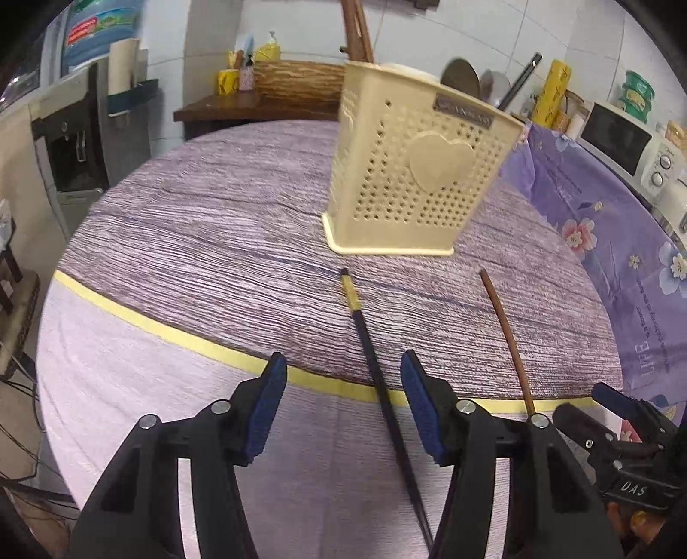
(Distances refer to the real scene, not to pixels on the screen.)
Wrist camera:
### For the log: distance between pixel column 538, row 296 and pixel column 231, row 432?
~32.3 cm

### Is pixel column 538, row 296 nearer the camera than pixel column 231, row 432 is?
no

### Tell me how far it is between pixel column 555, row 199 and pixel column 188, row 246.
That's roughly 99.6 cm.

### Pixel column 403, row 167 or pixel column 555, row 199: which one is nearer the camera?
Going with pixel column 403, row 167.

